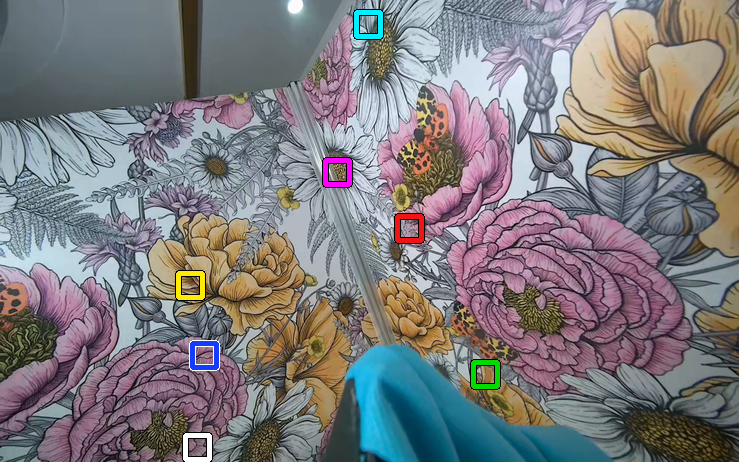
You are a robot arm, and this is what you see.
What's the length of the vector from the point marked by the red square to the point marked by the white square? about 686 millimetres
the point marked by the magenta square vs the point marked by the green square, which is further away the point marked by the magenta square
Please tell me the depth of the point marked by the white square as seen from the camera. about 594 millimetres
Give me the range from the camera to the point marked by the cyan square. about 519 millimetres
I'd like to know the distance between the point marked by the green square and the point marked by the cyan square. about 760 millimetres
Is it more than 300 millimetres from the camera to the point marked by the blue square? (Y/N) Y
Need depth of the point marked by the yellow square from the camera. about 605 millimetres
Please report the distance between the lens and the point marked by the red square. about 639 millimetres
